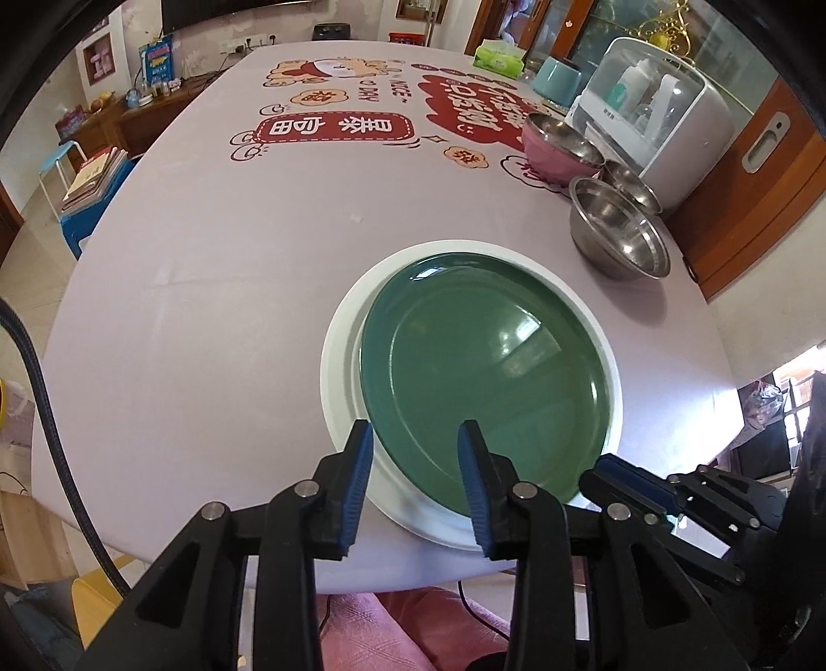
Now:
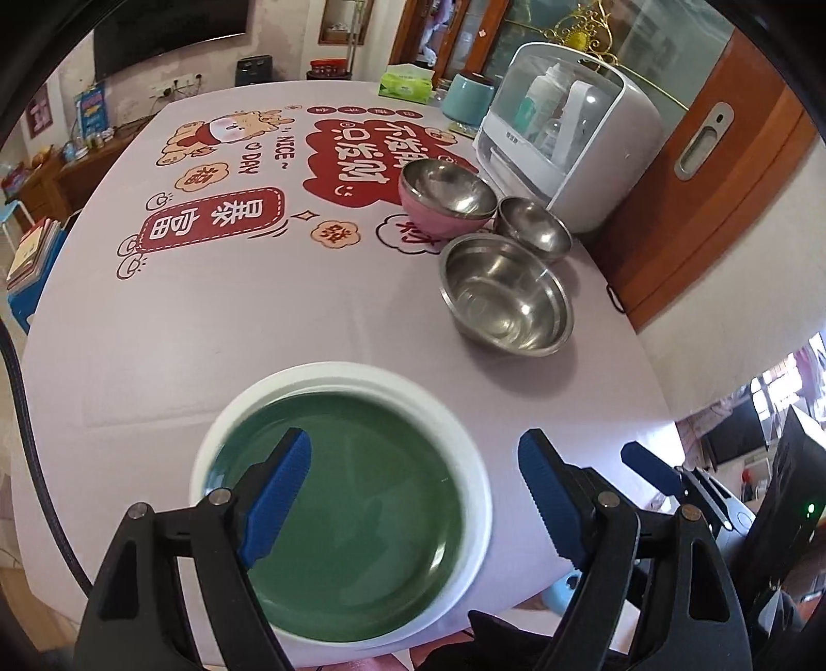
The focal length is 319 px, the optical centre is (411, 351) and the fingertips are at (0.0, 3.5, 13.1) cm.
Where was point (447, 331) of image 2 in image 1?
[572, 250]
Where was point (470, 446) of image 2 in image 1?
[605, 337]
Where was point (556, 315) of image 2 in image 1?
[654, 257]
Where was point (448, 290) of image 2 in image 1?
[582, 208]
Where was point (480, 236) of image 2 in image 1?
[595, 181]
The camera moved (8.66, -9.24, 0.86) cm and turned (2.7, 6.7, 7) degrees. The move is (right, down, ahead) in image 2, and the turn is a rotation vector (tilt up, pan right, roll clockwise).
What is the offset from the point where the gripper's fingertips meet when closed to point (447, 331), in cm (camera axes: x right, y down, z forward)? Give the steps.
Same point in image 1: (572, 250)
Lens distortion: too large to triangulate
Depth by eye ≈ 31.5 cm
Right of the camera = (x - centre x) * depth / focal length = (447 - 411) * 31.5 / 319 = 3.6 cm
Down from the camera = (y - centre y) * depth / focal length = (331 - 351) * 31.5 / 319 = -2.0 cm
From the fingertips = (right, down, depth) - fingertips = (3.6, -2.0, 31.5) - (0.0, 3.5, 13.1) = (3.6, -5.5, 18.4) cm
Between the fingers? no
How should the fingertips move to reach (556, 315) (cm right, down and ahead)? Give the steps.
Same point in image 1: (654, 257)
Lens distortion: too large to triangulate
Depth by eye ≈ 30.9 cm
Right of the camera ≈ 15.2 cm
Down from the camera ≈ -3.8 cm
From the fingertips = (right, down, depth) - fingertips = (15.2, -3.8, 30.9) - (0.0, 3.5, 13.1) = (15.2, -7.3, 17.8) cm
Between the fingers? no
